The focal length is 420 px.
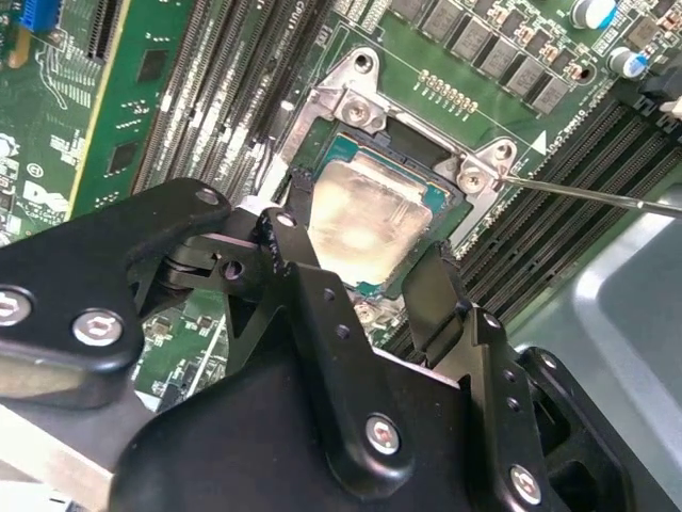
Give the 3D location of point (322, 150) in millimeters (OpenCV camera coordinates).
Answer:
(-6, -34, 141)

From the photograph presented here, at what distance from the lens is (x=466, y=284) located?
6.86 inches

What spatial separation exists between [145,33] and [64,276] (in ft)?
0.23

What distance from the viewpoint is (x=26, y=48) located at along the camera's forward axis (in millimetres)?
121

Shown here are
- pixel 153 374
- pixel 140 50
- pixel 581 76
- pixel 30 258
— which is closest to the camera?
pixel 30 258

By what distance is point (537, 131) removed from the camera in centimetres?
13.9

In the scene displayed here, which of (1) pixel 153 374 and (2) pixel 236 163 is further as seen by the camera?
(1) pixel 153 374

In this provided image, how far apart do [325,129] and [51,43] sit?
0.09 meters

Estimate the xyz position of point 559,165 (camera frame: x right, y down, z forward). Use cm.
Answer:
(7.7, -3.1, 14.5)

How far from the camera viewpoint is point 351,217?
0.479 ft

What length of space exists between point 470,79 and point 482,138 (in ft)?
0.07

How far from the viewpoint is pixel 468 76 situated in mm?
130

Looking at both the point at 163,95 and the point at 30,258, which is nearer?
the point at 30,258

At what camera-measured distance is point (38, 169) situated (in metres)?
0.15

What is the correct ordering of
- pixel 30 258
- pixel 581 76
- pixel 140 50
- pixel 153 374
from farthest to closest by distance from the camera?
pixel 153 374 → pixel 581 76 → pixel 140 50 → pixel 30 258

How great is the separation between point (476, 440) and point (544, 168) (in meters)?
0.11

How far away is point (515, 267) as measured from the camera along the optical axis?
0.17 metres

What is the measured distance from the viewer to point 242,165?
14.5cm

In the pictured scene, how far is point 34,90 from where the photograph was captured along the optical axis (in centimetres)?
13.2

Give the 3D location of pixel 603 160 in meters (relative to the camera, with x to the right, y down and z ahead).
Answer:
(0.090, -0.032, 0.143)

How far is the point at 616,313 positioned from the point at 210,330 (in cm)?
16.5

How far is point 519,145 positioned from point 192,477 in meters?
0.14

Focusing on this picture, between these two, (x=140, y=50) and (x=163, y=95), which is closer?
(x=140, y=50)
